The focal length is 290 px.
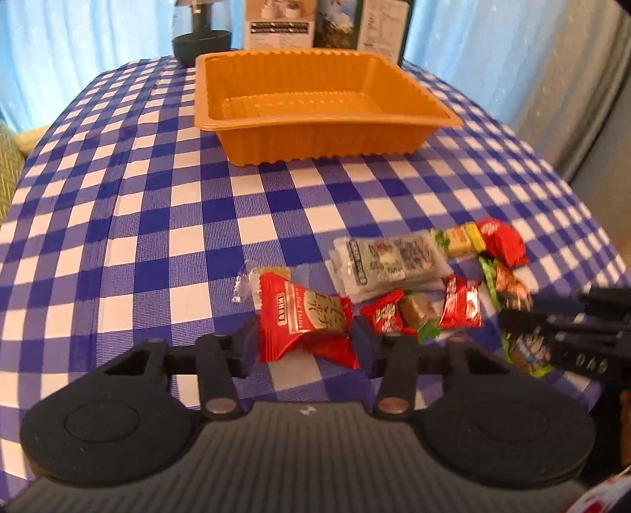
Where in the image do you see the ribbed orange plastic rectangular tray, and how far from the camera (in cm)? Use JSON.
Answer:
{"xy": [315, 118], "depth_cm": 22.6}

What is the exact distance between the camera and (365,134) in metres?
0.268

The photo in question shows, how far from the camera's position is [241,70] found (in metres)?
0.338

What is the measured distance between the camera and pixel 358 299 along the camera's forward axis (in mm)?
185

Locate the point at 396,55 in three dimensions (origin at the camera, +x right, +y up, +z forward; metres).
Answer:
(0.174, 0.377, 0.464)

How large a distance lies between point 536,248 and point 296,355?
27.7cm

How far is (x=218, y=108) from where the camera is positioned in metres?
0.305

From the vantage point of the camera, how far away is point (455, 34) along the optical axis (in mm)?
644

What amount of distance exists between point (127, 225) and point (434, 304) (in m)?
0.254

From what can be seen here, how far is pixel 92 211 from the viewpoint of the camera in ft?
0.724

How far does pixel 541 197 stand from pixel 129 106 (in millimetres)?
620

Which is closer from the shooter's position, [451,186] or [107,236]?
[107,236]

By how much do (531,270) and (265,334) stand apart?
0.853 ft

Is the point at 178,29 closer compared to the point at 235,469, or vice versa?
the point at 235,469

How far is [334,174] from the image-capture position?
280 mm

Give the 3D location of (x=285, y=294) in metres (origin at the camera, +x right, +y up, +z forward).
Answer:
(-0.012, -0.024, 0.156)

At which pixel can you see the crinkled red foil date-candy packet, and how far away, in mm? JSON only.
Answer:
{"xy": [305, 323], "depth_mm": 145}

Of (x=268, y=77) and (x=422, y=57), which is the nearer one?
(x=268, y=77)

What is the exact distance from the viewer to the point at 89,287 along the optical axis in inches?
6.94
